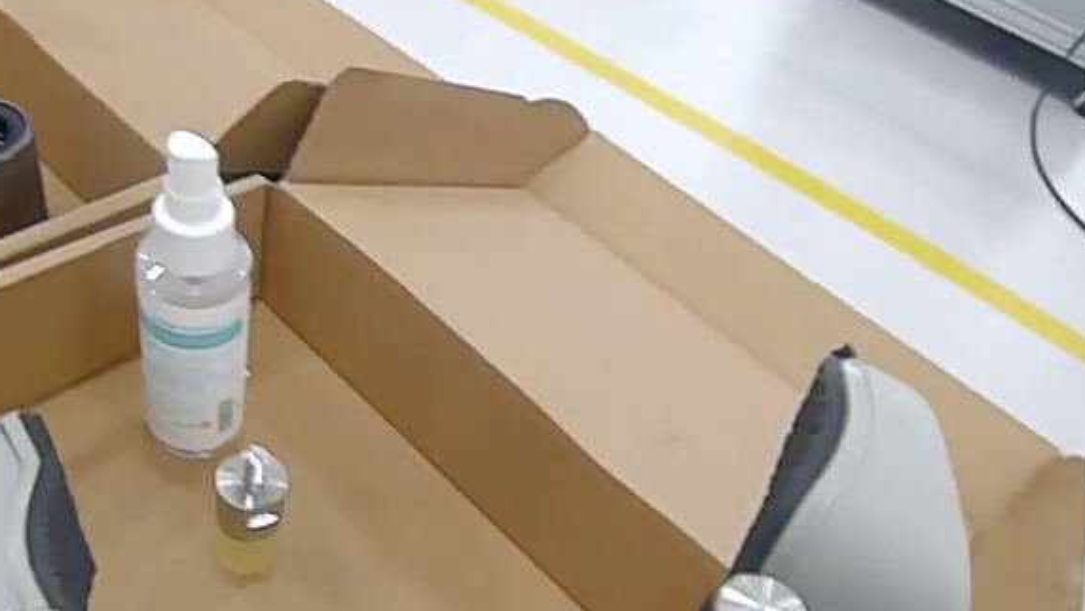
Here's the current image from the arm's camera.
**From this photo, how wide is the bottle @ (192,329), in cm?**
roughly 3.9 centimeters

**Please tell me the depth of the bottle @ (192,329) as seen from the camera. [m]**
0.318 meters, roughly.

